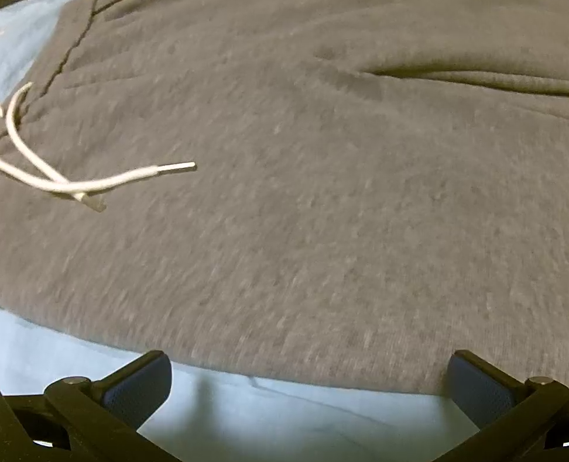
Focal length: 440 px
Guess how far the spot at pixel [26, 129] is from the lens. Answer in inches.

roughly 10.9 inches

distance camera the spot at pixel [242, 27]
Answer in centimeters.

roughly 34.6 centimeters

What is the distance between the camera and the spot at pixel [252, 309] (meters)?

roughly 0.197 meters

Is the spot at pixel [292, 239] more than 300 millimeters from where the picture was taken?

no

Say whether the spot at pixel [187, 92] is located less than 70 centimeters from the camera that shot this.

yes

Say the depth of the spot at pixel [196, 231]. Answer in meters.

roughly 0.223 meters

